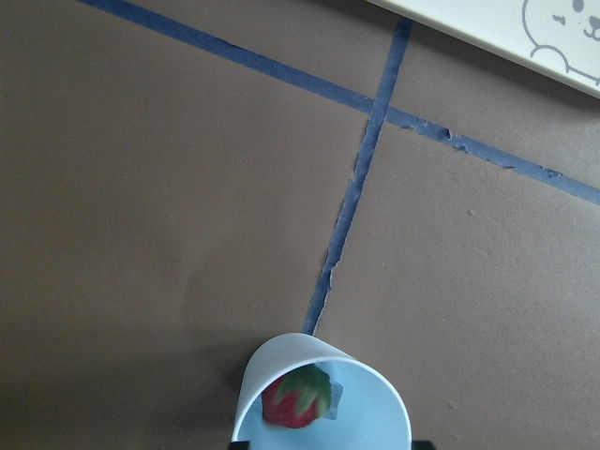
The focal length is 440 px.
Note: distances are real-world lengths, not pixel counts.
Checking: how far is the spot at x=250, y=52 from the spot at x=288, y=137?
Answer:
Around 54 millimetres.
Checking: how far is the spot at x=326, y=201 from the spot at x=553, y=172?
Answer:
Around 159 millimetres.
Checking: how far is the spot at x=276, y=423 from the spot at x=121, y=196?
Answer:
Around 154 millimetres.
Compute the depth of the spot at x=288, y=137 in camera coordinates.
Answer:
260 millimetres from the camera.
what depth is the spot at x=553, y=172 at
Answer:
Depth: 294 millimetres.
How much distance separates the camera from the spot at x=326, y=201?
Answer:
The spot at x=326, y=201 sits about 265 millimetres away.
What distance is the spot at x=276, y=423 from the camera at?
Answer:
It's roughly 247 millimetres from the lens.
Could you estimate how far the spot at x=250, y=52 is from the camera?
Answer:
The spot at x=250, y=52 sits about 255 millimetres away.
